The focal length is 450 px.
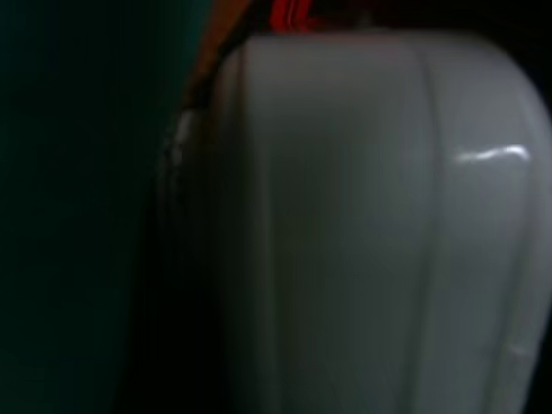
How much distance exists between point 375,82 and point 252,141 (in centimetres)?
2.3

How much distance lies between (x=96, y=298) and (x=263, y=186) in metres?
0.032

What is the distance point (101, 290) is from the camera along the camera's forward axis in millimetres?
69

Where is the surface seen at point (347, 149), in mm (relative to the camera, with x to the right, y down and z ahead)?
(11, -9, 73)

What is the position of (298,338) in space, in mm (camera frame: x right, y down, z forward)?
(4, 21, 71)

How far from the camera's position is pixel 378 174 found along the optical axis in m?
0.072

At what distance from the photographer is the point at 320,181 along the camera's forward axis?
0.238 ft

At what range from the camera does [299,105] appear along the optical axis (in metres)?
0.073

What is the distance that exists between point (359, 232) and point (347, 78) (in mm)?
26

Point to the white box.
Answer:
(390, 267)

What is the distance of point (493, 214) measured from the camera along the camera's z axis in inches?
2.79

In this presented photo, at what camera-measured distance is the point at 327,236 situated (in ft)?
0.239

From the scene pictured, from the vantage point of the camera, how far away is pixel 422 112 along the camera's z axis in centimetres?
7.3

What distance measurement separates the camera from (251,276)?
2.87 inches
